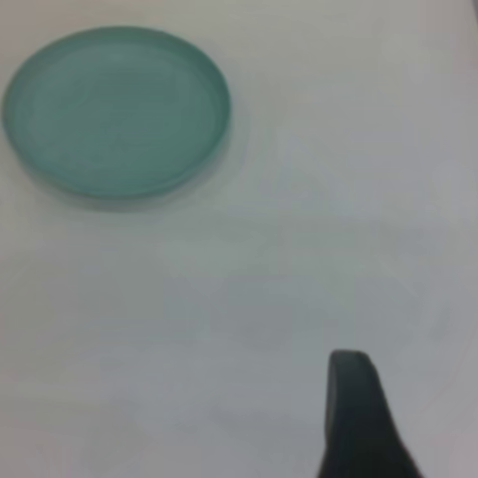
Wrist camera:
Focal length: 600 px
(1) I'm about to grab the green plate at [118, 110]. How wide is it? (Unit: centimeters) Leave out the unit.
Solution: 20.1
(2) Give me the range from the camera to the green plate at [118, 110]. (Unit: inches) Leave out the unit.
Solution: 22.0
